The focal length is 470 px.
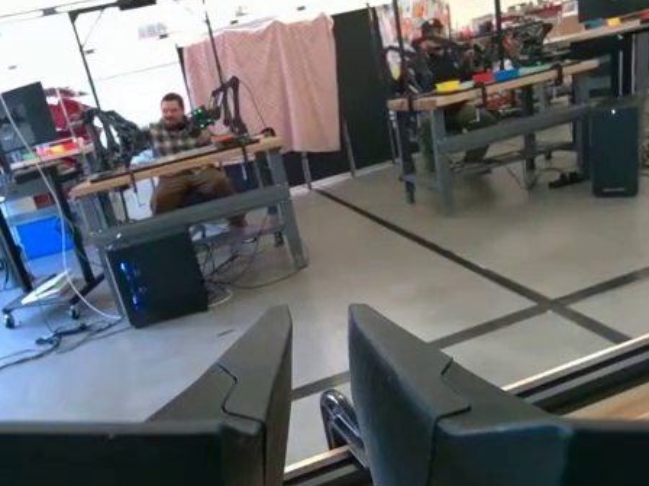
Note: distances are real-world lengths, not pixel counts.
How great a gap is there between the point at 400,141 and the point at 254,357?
3984 millimetres

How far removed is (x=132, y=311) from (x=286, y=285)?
93.8 centimetres

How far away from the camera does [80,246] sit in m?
3.259

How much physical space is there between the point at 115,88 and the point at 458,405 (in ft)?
15.547

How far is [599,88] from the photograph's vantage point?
392.3 centimetres

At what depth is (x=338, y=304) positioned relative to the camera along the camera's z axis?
8.379 feet

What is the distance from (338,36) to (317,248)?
2625 mm

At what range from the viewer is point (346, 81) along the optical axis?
5038 millimetres

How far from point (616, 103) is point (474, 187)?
1177 mm

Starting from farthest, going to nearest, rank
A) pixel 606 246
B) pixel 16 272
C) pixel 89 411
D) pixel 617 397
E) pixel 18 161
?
1. pixel 16 272
2. pixel 18 161
3. pixel 606 246
4. pixel 89 411
5. pixel 617 397

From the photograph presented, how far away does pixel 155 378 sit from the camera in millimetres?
2168

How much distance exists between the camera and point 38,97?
115.34 inches

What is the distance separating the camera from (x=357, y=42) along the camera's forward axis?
16.335 ft

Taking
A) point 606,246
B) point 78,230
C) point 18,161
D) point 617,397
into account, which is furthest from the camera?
point 78,230

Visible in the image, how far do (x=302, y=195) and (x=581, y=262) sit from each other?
3.080 metres

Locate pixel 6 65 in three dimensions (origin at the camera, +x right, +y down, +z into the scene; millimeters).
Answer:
(-2825, -1582, 3899)

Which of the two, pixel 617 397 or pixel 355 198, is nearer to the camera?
pixel 617 397

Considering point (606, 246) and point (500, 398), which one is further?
point (606, 246)

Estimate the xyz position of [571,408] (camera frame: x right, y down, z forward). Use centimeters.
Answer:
(17.2, 11.6, 34.2)

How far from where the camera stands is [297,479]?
302 mm

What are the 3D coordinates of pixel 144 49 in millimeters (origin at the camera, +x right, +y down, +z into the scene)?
(-1651, -1771, 4148)

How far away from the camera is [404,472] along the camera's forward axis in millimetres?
72

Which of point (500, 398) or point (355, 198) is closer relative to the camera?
point (500, 398)
